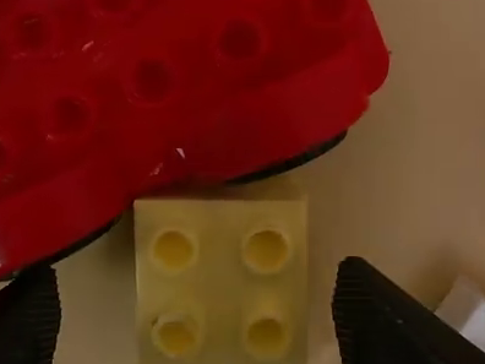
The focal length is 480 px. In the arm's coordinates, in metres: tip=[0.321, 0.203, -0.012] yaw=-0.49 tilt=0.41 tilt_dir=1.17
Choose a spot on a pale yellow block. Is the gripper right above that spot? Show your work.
Pale yellow block: pixel (222, 256)
Going straight down, the gripper lands at: (197, 287)
Gap right in the image: about 0.005 m
Gap up in the image: about 0.008 m
Image right, in the arm's axes = (cos(yaw), sin(yaw)) = (cos(-0.49), sin(-0.49)) = (0.882, -0.471)
Image up, in the arm's axes = (-sin(yaw), cos(yaw)) = (0.471, 0.882)
Move = gap right * image right + gap up * image up = 0.005 * (0.882, -0.471) + 0.008 * (0.471, 0.882) = (0.008, 0.005) m
Target = tip + move = (0.321, 0.203) + (0.008, 0.005) = (0.329, 0.208) m
Length of the move = sqrt(0.008^2 + 0.005^2) = 0.009 m
Lined up (within 0.02 m)? 0.009 < 0.02, so yes
